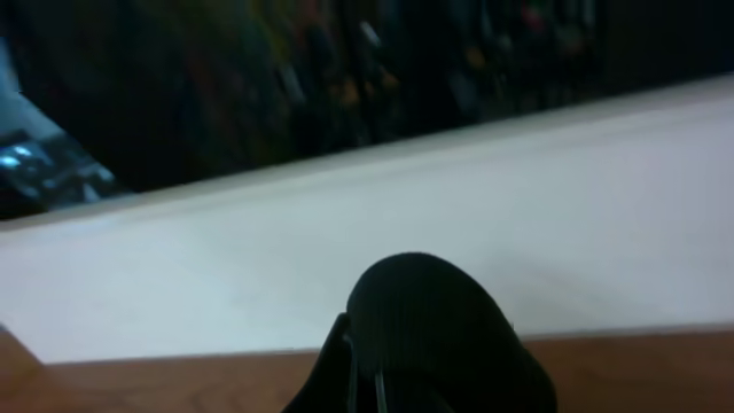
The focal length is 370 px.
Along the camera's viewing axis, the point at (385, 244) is 60 centimeters out.
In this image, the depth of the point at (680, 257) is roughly 53 centimeters.
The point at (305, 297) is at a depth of 68 centimeters.
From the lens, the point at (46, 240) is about 73 centimeters away.
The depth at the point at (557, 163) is 49 centimeters.
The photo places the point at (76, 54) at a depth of 76 centimeters.
